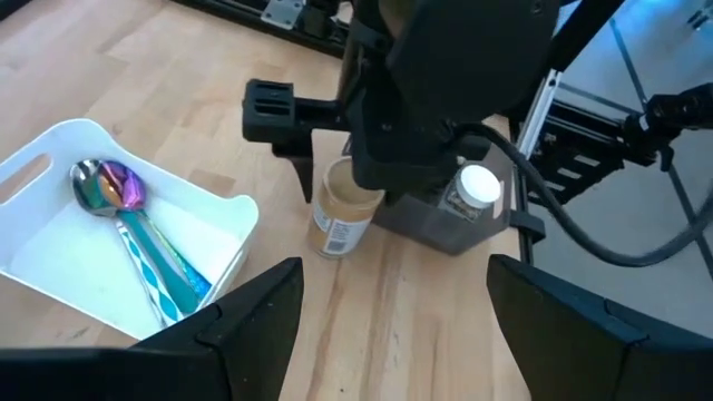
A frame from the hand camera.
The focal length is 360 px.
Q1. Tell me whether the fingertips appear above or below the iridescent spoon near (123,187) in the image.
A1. below

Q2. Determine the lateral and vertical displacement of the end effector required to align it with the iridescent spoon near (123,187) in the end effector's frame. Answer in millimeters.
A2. left: 240 mm, down: 48 mm

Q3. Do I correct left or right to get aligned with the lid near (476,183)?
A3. right

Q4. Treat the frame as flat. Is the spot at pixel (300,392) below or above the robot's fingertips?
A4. below

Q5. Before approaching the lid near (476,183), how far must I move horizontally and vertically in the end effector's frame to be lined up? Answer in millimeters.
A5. right: 107 mm, down: 49 mm

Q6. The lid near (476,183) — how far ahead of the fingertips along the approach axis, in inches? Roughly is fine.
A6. 10 in

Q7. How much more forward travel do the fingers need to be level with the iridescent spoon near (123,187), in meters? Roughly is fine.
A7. 0.23 m

